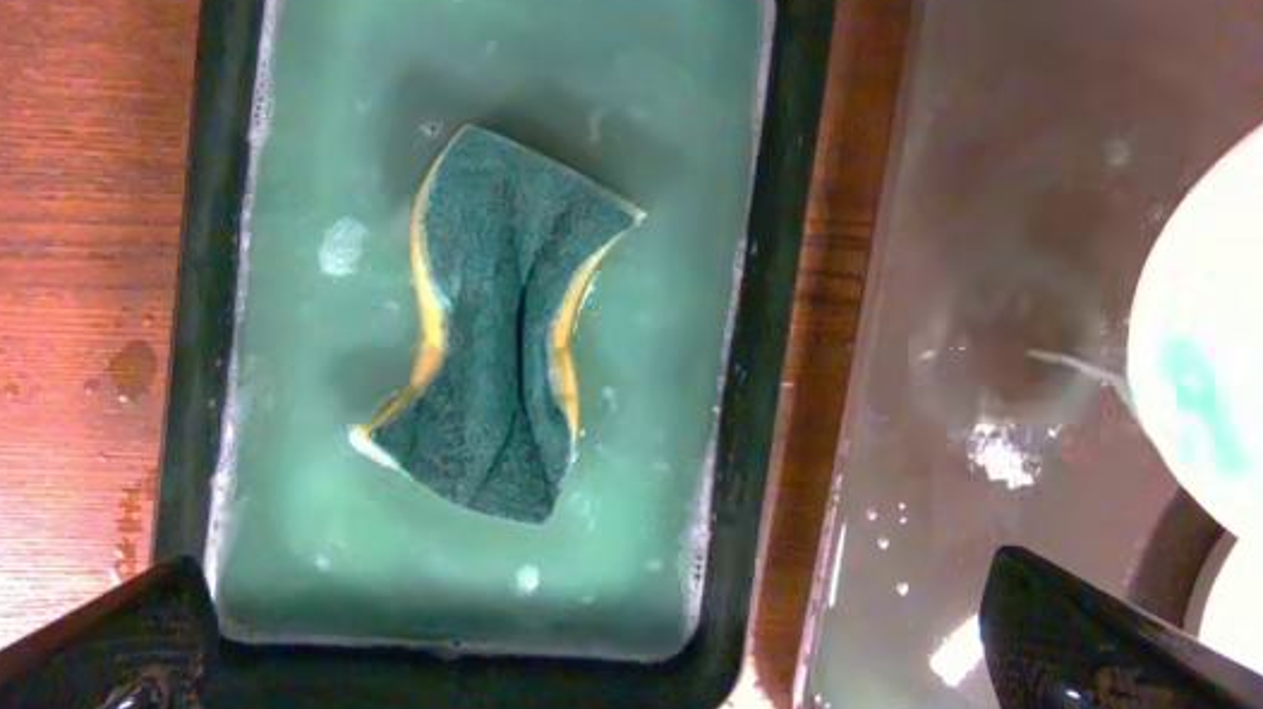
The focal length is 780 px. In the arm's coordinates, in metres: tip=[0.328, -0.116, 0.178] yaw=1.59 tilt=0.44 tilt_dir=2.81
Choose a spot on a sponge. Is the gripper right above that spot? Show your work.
Sponge: at (502, 319)
Going straight down, the gripper lands at: (524, 398)
Error right in the image ~ -0.007 m
Error up in the image ~ 0.027 m
Image right, in the arm's axes = (cos(yaw), sin(yaw)) = (cos(1.59), sin(1.59)) = (-0.019, 1.000)
Image up, in the arm's axes = (-sin(yaw), cos(yaw)) = (-1.000, -0.019)
Move = error right * image right + error up * image up = -0.007 * (-0.019, 1.000) + 0.027 * (-1.000, -0.019) = (-0.027, -0.008) m
New position = tip + move = (0.328, -0.116) + (-0.027, -0.008) = (0.301, -0.124) m
Length of the move = sqrt((-0.027)**2 + (-0.008)**2) = 0.028 m
Lined up (within 0.02 m)? 0.028 >= 0.02, so no
